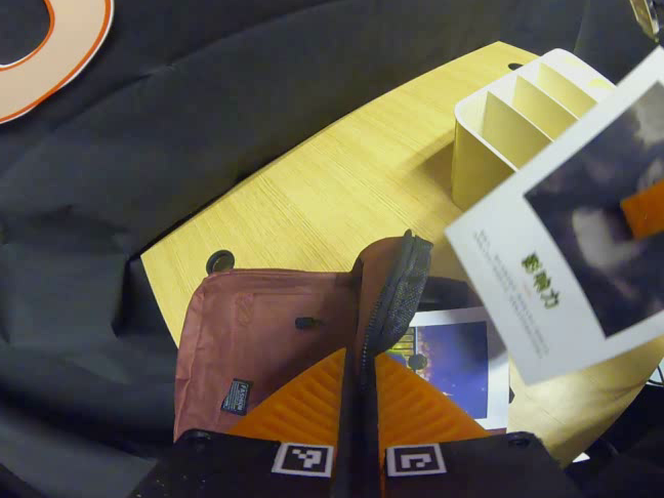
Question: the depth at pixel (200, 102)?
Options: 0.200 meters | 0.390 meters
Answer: 0.390 meters

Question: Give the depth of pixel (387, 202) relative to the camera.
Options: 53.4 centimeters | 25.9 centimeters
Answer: 53.4 centimeters

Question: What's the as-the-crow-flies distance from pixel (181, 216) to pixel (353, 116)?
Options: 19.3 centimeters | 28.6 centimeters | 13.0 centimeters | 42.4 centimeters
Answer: 42.4 centimeters

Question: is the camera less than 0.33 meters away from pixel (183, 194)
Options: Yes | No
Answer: No

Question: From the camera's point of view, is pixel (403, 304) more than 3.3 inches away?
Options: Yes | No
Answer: Yes

